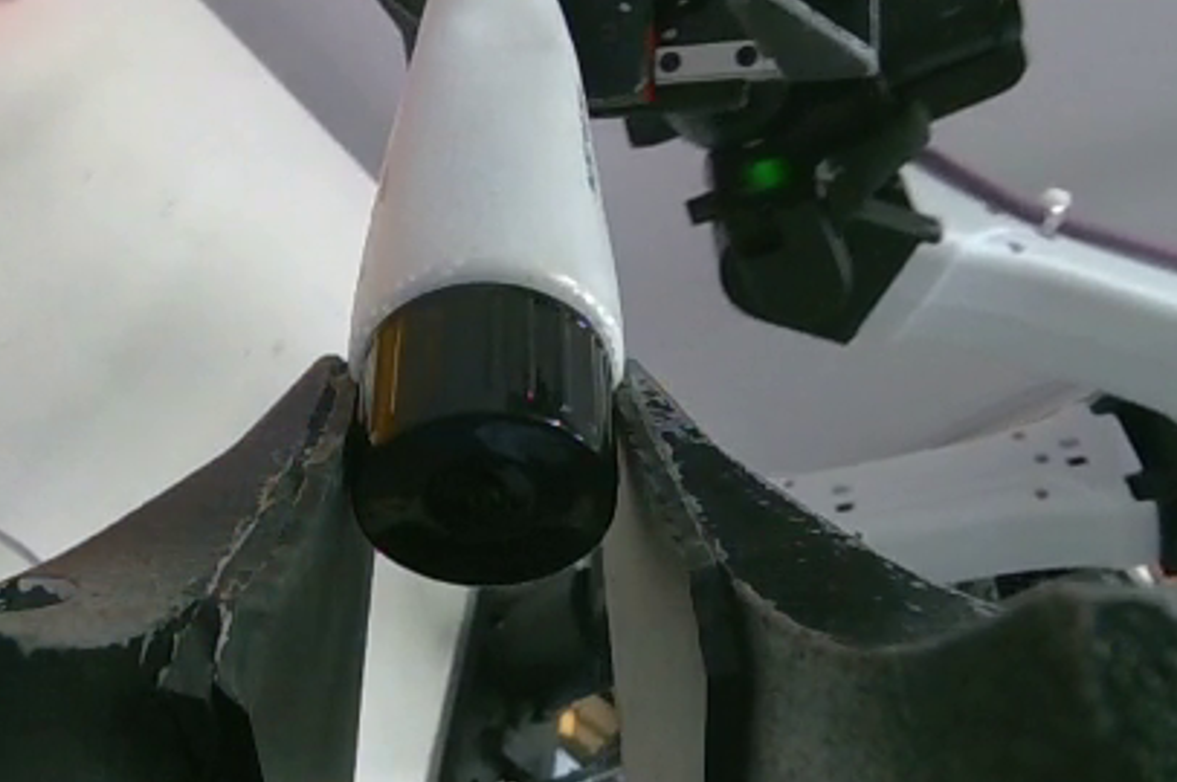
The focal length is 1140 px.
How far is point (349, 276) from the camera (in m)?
0.705
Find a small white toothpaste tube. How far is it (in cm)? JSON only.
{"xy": [491, 363], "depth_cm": 11.6}
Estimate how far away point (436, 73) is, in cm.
16.2
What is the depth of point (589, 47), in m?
0.300
